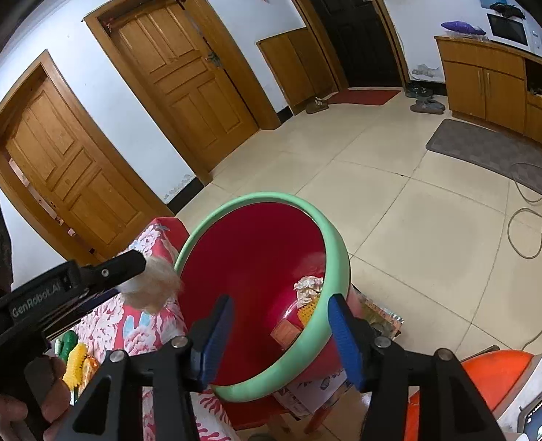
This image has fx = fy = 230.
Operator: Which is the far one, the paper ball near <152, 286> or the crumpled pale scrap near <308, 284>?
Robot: crumpled pale scrap
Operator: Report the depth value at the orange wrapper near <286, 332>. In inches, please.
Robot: 14.5
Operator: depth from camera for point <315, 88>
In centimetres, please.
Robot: 215.7
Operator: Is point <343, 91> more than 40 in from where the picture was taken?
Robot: yes
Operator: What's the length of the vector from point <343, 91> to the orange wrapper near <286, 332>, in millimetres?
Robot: 2590
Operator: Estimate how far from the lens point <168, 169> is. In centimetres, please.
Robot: 167.7
